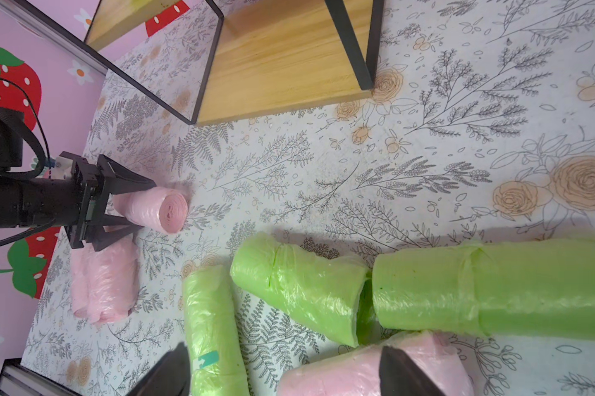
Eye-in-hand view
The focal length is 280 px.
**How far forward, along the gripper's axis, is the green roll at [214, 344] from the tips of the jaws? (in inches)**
5.0

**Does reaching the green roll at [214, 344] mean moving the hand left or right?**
left

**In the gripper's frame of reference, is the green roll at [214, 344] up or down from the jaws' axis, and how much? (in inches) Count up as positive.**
-5.7

